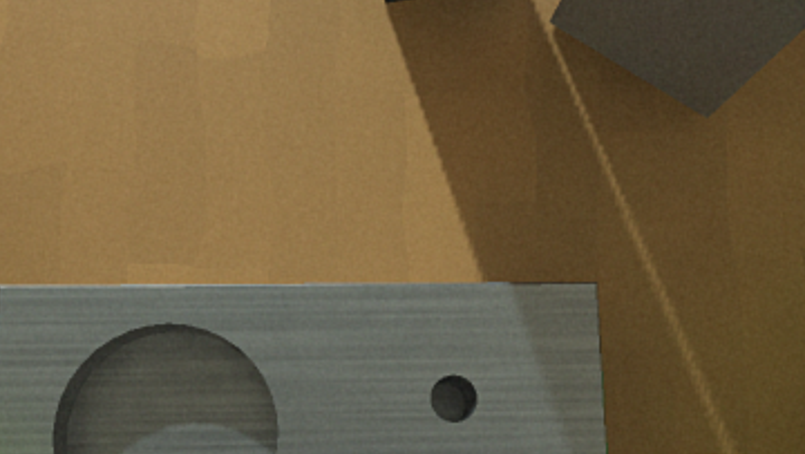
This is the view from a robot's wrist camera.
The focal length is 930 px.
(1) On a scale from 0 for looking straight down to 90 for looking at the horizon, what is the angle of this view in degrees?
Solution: 16°
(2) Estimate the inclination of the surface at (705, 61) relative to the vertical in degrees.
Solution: 0°
